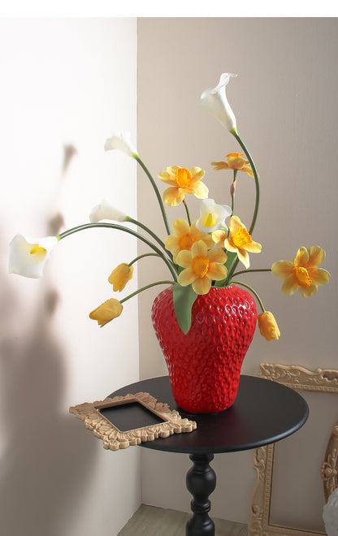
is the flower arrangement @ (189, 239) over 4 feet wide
no
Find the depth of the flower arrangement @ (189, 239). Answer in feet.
5.3 feet
